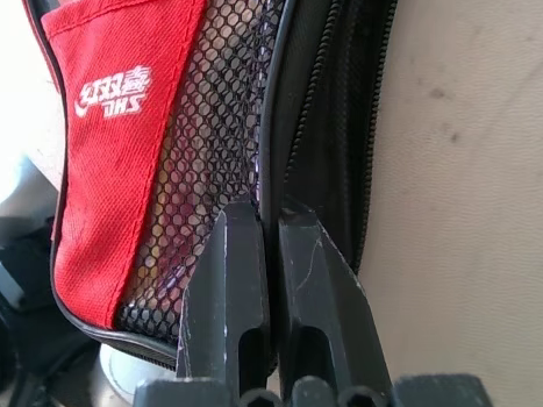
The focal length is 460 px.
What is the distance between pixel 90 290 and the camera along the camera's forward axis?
0.461 ft

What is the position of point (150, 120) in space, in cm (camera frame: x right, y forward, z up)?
(-3.6, 13.2, 2.5)

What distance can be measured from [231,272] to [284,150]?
3.5 cm

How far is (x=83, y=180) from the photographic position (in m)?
0.14

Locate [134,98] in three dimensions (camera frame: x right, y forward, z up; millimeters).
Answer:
(-42, 135, 32)

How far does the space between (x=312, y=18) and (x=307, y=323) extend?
0.241 ft

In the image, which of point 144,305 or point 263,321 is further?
point 144,305

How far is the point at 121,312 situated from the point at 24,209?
0.31 metres

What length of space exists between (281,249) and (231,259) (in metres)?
0.01

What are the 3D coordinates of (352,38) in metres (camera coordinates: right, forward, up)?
(0.021, 0.119, 0.043)

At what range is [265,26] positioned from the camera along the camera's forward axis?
11.8cm

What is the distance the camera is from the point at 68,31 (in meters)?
0.15

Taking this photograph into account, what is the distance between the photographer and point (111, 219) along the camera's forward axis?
0.447 ft

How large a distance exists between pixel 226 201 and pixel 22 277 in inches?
10.30

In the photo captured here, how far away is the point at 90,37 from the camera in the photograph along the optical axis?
147 mm

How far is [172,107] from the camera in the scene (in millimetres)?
130

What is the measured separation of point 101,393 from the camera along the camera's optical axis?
0.29m

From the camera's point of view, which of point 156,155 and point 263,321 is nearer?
point 263,321

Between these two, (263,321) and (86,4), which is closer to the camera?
(263,321)

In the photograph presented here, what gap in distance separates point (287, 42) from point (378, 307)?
0.08 meters

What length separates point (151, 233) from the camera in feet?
0.43
